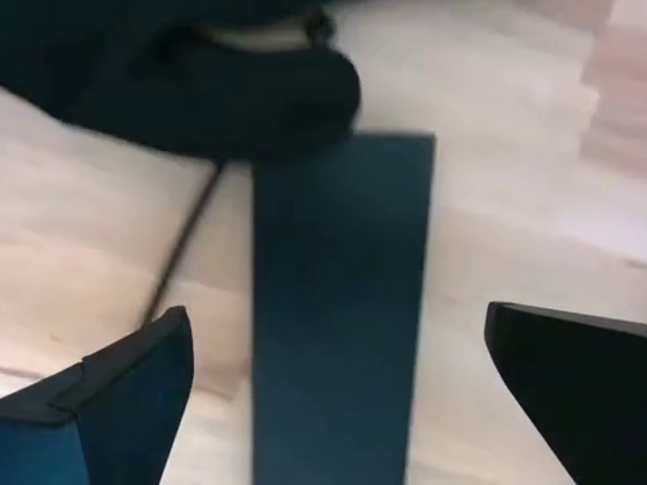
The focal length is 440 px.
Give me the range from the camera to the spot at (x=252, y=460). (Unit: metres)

0.144 m

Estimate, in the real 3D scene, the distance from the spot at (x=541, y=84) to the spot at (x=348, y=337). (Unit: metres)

0.094 m

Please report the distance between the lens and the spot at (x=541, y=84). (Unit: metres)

0.130 m

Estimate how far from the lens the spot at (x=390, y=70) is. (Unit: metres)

0.125 m

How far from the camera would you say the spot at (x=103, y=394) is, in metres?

0.063 m

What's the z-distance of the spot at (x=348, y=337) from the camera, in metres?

0.133 m

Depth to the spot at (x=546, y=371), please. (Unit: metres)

0.085 m

